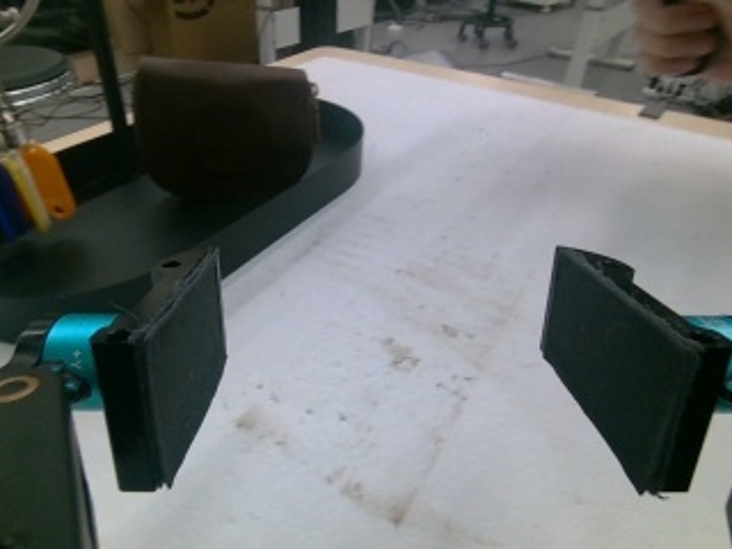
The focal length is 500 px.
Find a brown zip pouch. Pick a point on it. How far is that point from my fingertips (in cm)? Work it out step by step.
Where the fingertips would meet: at (383, 307), depth ~ 11.4 cm
Brown zip pouch: at (225, 113), depth ~ 29.2 cm
Forward = object depth - fingertip depth = 29.2 - 11.4 = 17.8 cm
Right of the fingertips ~ -7.8 cm
Down from the fingertips ~ -10.2 cm
Distance = sqrt(forward**2 + right**2 + down**2) = sqrt(17.8**2 + (-7.8)**2 + (-10.2)**2) = 21.9 cm
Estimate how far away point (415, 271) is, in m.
0.282
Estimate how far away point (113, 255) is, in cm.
28.8
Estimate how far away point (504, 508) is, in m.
0.175
